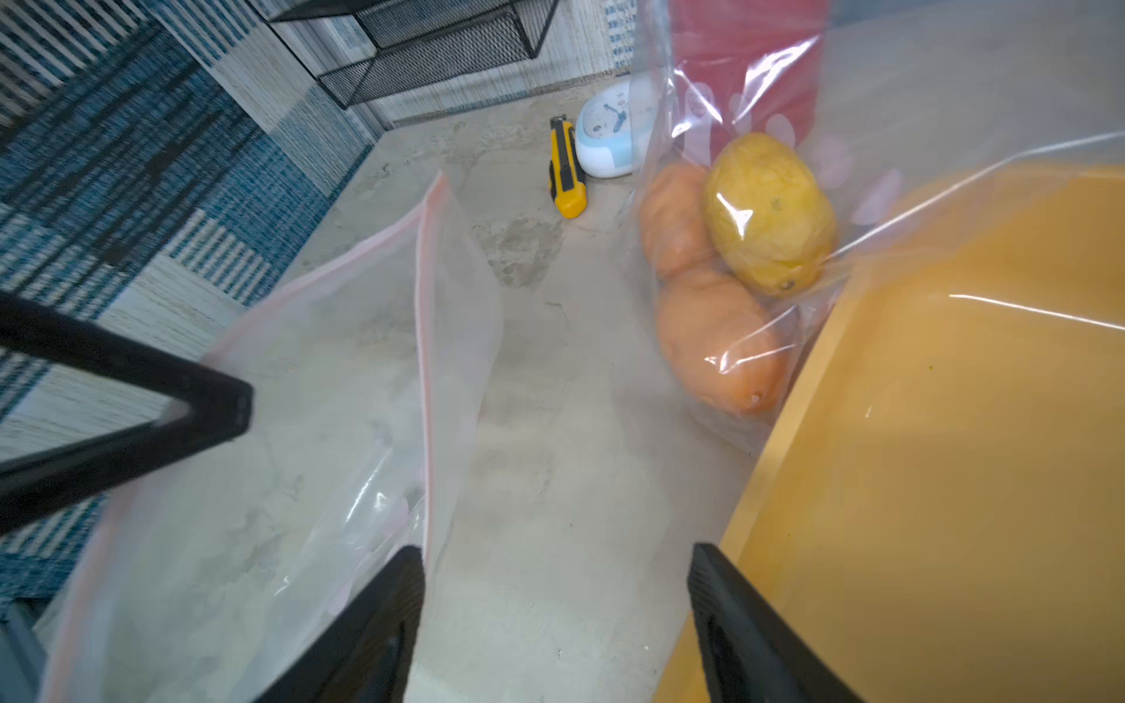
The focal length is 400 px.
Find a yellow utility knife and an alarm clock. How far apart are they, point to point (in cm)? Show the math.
Yellow utility knife: pixel (568, 177), depth ≈ 39.3 cm
Alarm clock: pixel (603, 130), depth ≈ 39.6 cm
Gap across the image ≈ 5.7 cm
Depth gap = 39.6 - 39.3 = 0.3 cm
Distance = sqrt(gap across the image^2 + depth gap^2) = sqrt(5.7^2 + 0.3^2) = 5.7 cm
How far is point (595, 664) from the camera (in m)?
0.206
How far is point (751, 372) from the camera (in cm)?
19.2
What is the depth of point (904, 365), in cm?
21.8
